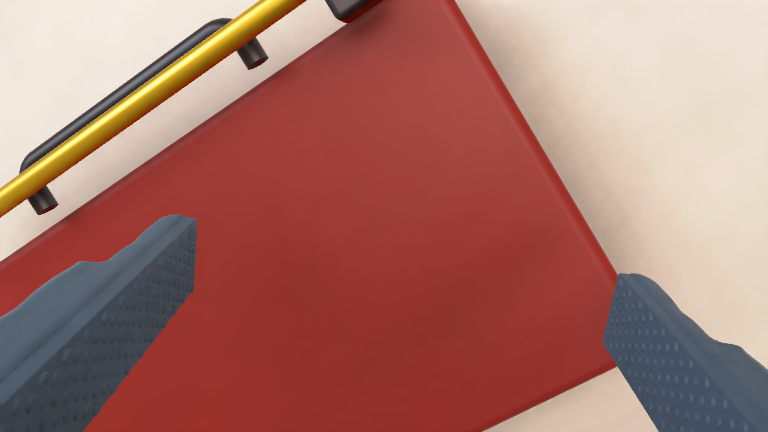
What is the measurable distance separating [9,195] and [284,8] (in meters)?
0.142

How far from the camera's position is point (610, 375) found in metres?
0.352

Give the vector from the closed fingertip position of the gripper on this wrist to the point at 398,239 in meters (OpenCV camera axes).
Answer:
(0.000, -0.010, 0.073)

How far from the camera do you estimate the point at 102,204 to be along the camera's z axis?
30.1cm

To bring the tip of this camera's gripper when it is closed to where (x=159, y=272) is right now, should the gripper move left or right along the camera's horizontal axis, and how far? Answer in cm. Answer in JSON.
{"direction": "left", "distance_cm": 6.4}

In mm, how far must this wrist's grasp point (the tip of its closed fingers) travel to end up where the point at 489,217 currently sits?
77

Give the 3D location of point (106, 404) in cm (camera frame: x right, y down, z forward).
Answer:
(-13.3, 9.0, 32.0)

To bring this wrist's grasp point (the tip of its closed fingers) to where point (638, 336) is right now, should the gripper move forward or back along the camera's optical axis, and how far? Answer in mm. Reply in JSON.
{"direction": "back", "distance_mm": 25}

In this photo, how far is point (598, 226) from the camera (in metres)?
0.339

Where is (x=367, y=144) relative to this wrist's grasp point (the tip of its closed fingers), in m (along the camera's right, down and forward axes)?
(-0.013, -0.050, 0.068)

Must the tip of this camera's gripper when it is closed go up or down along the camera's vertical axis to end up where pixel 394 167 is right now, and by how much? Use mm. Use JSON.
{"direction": "up", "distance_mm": 40}

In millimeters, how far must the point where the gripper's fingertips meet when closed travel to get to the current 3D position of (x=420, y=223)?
73

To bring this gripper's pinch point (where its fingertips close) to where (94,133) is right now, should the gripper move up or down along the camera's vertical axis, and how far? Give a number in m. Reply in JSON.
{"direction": "up", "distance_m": 0.053}

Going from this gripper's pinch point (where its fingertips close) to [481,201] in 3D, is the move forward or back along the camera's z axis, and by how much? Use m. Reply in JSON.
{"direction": "forward", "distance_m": 0.065}

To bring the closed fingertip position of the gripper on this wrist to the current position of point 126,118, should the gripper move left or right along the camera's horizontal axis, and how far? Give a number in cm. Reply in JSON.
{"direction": "left", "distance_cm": 10.9}

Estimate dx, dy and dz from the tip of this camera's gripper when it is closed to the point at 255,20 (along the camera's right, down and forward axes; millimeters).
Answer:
(-54, -93, 42)

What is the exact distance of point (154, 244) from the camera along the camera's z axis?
0.578 ft

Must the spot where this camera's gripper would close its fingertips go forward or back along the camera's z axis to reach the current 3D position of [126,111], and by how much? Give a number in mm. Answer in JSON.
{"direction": "forward", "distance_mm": 57}
